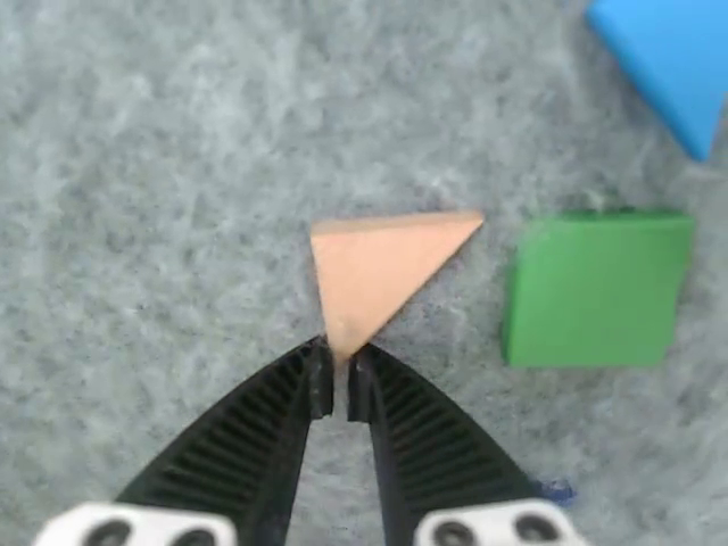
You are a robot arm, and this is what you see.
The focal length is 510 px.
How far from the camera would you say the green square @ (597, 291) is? approximately 11.0 cm
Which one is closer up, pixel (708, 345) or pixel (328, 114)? pixel (328, 114)
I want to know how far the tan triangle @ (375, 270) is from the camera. approximately 10.7 cm
